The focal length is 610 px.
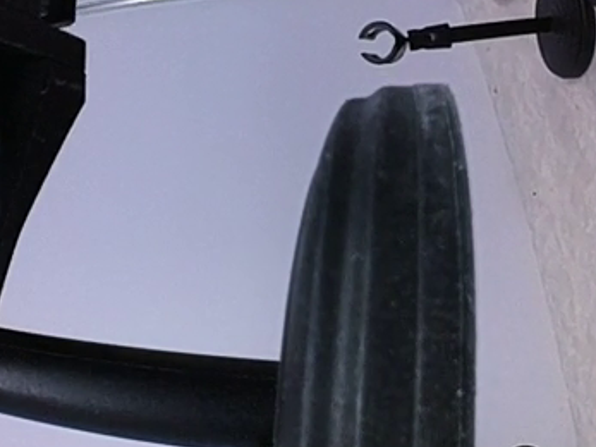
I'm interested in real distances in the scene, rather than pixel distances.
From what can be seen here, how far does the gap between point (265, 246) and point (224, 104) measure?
0.227 meters

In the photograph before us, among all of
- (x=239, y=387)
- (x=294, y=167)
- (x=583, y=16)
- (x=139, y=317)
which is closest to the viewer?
(x=239, y=387)

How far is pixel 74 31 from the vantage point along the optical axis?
921 mm

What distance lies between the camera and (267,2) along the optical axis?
923mm

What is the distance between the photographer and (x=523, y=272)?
72.3 centimetres

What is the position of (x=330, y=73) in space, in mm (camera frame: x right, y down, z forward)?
(46, -217, 861)

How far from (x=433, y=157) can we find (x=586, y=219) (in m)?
0.581

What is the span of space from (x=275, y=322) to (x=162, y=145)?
11.70 inches

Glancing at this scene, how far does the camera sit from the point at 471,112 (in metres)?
0.823

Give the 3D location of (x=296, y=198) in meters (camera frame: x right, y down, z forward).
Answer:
(-0.002, -0.032, 0.783)

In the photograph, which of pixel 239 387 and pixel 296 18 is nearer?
pixel 239 387

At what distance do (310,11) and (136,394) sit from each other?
0.893m

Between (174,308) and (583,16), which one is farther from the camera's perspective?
(174,308)

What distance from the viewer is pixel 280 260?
75.0cm

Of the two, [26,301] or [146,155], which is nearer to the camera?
[26,301]

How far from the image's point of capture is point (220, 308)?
729mm

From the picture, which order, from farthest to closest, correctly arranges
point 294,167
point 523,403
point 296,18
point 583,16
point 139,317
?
point 296,18 > point 294,167 > point 139,317 > point 523,403 > point 583,16

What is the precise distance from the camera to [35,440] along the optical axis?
0.660 metres

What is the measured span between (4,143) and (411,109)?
0.353 feet

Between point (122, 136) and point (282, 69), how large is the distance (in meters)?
0.251

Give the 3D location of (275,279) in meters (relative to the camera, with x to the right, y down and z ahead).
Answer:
(-0.027, 0.068, 0.740)

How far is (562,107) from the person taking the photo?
0.599 m

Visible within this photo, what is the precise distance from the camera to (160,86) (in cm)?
86.7
